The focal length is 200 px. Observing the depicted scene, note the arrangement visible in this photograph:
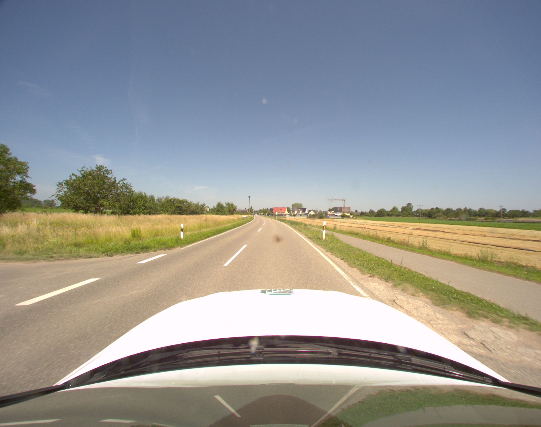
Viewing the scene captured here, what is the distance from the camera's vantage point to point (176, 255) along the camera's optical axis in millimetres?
8101

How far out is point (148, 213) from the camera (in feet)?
118

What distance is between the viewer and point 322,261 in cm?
642

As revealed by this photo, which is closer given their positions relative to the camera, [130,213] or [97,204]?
[97,204]

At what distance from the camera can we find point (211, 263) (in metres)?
6.57

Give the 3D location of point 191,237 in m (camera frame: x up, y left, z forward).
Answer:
(-1.63, 5.34, 12.98)

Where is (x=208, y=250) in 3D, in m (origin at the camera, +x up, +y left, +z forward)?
(-1.67, 2.87, 8.88)

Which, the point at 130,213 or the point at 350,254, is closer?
the point at 350,254

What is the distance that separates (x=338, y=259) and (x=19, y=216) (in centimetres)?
2594

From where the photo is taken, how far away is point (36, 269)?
610cm

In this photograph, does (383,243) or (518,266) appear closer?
(518,266)

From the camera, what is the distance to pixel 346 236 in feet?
55.9

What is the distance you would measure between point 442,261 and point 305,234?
793 centimetres

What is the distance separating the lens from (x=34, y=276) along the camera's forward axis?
5.44m

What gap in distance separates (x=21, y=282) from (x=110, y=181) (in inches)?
1266

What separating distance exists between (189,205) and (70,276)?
1935 inches

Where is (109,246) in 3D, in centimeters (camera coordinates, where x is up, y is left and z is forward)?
(-145, 712, 877)

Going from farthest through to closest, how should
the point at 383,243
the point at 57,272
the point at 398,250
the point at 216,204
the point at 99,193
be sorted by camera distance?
the point at 216,204 → the point at 99,193 → the point at 383,243 → the point at 398,250 → the point at 57,272

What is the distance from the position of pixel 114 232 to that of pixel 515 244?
100 feet

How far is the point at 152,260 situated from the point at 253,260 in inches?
140

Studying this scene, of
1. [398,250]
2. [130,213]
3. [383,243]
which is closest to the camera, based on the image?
[398,250]

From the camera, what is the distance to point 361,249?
29.0ft

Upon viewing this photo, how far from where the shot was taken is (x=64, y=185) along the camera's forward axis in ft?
85.7
